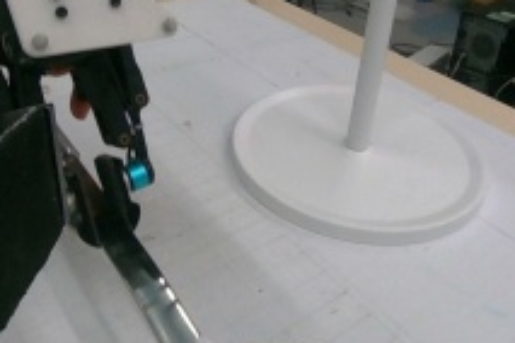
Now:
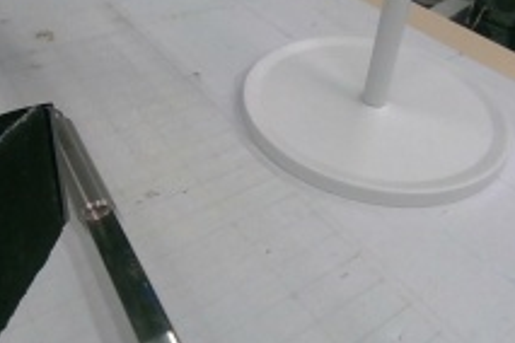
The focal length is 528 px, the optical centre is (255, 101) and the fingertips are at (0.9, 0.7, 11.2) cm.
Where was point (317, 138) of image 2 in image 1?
[304, 182]
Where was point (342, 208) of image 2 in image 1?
[329, 248]
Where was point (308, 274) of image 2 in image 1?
[298, 311]
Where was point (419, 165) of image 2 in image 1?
[401, 205]
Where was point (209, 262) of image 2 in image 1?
[204, 301]
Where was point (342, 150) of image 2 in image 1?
[328, 193]
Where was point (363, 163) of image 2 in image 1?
[348, 204]
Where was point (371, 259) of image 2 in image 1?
[358, 295]
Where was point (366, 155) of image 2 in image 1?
[351, 197]
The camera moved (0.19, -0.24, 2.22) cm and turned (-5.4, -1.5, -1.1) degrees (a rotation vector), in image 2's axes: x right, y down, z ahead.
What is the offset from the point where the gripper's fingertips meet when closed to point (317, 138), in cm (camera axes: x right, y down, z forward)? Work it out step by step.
In image 1: (304, 182)
Lens distortion: small
With the camera's turn undone = (304, 182) rotated by (5.4, 1.5, 1.1) degrees = (316, 133)
Shift in y = 133 - 138 = -5 px, too small to triangulate
Depth by eye ≈ 37.0 cm
Right of the camera = (x - centre x) * depth / focal length = (317 - 255) * 37.0 / 528 = 4.3 cm
Down from the camera = (y - centre y) * depth / focal length = (138 - 101) * 37.0 / 528 = 2.6 cm
Offset = (right, down, depth) - fingertips = (4.3, 2.6, 37.0) - (0.9, 0.7, 11.2) = (3.4, 1.9, 25.8) cm
Between the fingers? no
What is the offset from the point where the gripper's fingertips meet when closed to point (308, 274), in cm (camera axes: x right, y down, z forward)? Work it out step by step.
In image 1: (298, 311)
Lens distortion: small
With the camera's turn undone = (298, 311) rotated by (5.4, 1.5, 1.1) degrees = (307, 257)
Shift in y = 257 - 274 = -17 px
Pixels from centre = 257 - 101 = 156 px
Depth = (focal length * move down - pixels from centre * move ahead) / shift = (528 * (-0.24) - 156 * 2.22) / (-17) = (-126.72 - 346.32) / (-17) = -473.04 / (-17) = 27.8 cm
Right of the camera = (x - centre x) * depth / focal length = (308 - 255) * 27.8 / 528 = 2.8 cm
Down from the camera = (y - centre y) * depth / focal length = (274 - 101) * 27.8 / 528 = 9.1 cm
Offset = (right, down, depth) - fingertips = (2.8, 9.1, 27.8) - (0.9, 0.7, 11.2) = (1.9, 8.4, 16.6) cm
Between the fingers? no
